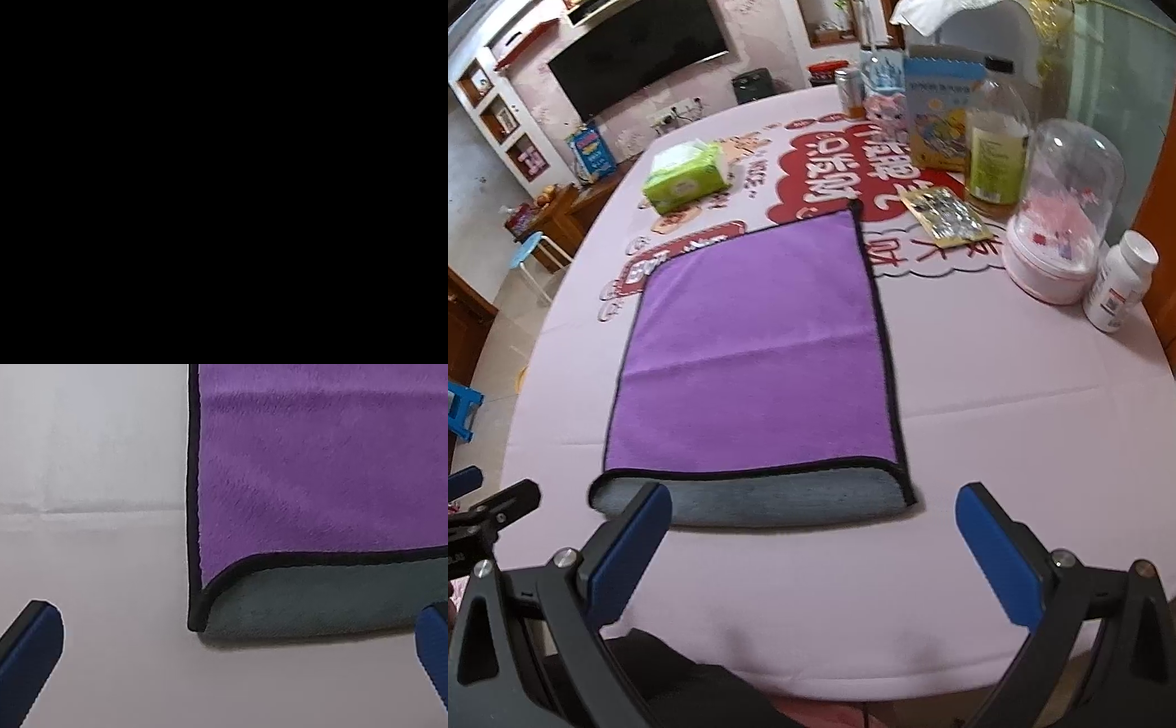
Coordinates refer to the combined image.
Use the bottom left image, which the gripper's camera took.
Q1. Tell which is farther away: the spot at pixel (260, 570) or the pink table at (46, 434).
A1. the pink table at (46, 434)

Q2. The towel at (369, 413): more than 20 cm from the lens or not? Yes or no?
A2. yes

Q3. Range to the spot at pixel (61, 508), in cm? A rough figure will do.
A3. about 27 cm

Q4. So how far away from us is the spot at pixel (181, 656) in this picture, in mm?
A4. about 246 mm

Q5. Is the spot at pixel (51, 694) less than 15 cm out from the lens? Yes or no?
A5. no

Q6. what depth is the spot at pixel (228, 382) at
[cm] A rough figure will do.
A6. about 27 cm

